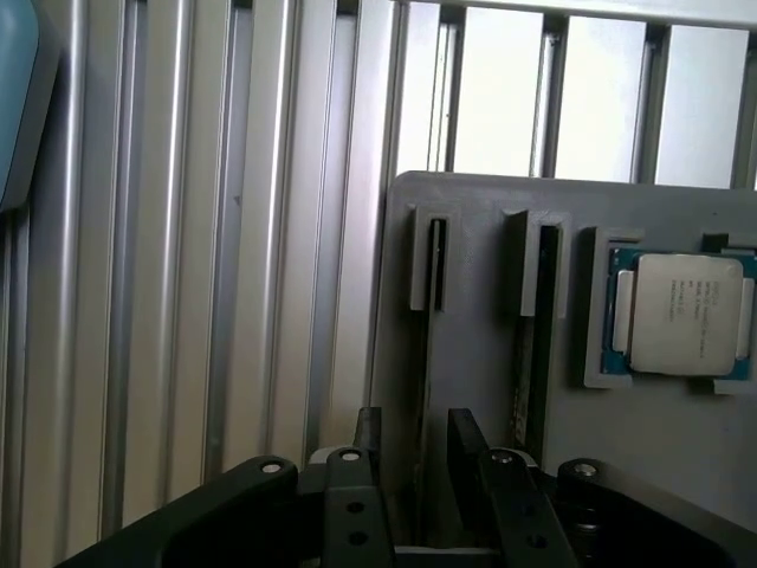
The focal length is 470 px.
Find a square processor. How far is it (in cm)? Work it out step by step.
Pixel: (679, 314)
Edge pixels: (675, 375), (682, 255)
Apparent size = √((682 − 675)² + (375 − 255)²) = 120 px
Physical size ≈ 4.2 cm
Distance from the camera = focal length × physical size / apparent size = 470 × 4.2 / 120 = 16.4 cm
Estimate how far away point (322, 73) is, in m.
0.178
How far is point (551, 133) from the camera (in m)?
0.181
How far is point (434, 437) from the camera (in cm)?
17.5
